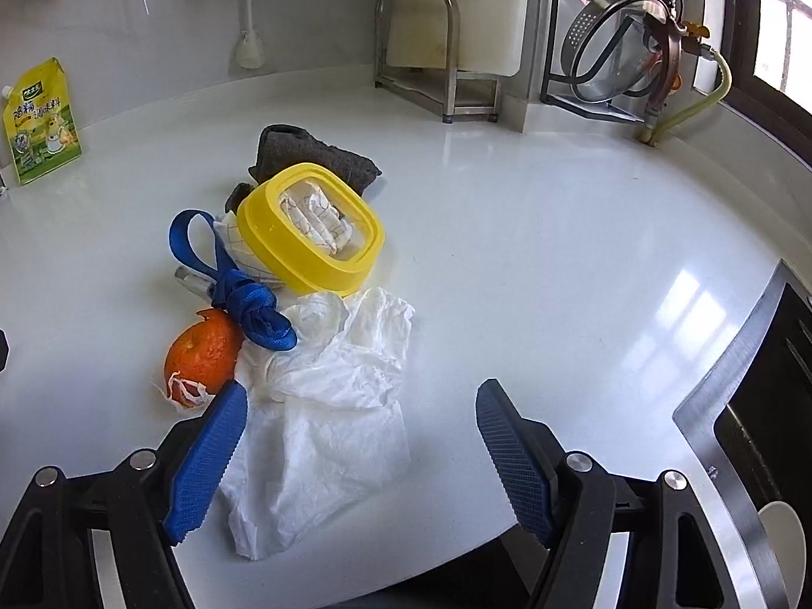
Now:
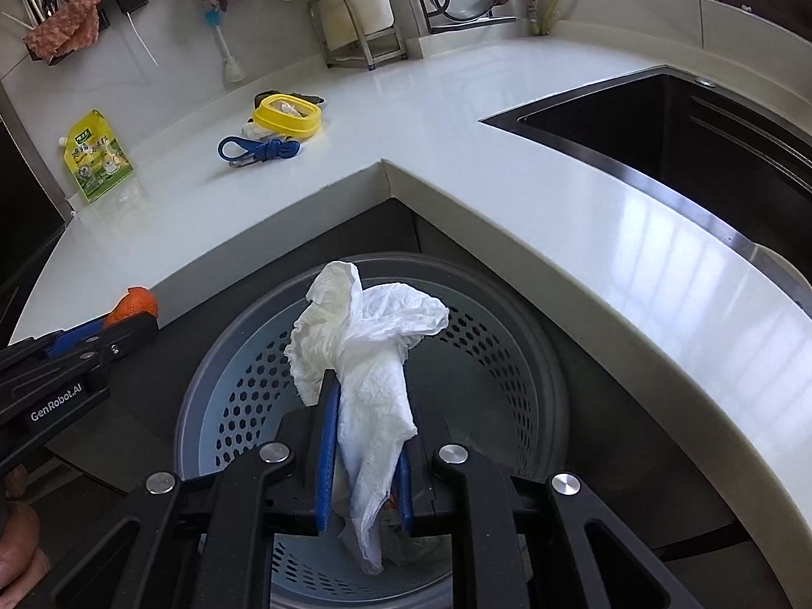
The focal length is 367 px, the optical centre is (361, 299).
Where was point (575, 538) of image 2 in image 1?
on the gripper
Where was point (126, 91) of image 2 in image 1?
[100, 43]
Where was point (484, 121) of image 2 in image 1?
[678, 416]
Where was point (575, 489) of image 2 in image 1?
on the gripper
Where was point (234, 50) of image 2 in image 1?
[260, 24]
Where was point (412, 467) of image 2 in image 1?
on the gripper
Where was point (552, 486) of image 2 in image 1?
on the gripper
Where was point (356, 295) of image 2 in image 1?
moved
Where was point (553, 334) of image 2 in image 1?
out of view
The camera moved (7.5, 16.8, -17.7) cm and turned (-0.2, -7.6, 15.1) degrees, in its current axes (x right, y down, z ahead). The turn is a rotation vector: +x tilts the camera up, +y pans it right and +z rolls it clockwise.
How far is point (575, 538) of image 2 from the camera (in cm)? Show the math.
In image 1: it moves with the camera, so can't triangulate
Depth by eye ≈ 4.8 cm
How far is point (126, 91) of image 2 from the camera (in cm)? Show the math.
In image 1: (100, 43)
Lens distortion: too large to triangulate
Depth by eye ≈ 55.9 cm
